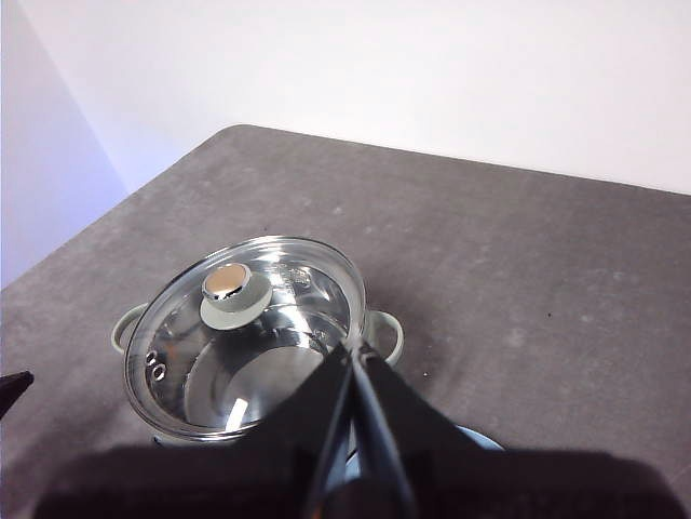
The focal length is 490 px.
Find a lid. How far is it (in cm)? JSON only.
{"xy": [227, 381], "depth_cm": 56.9}
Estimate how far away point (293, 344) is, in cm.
59.6
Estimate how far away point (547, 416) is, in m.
0.50
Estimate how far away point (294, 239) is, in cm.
53.4
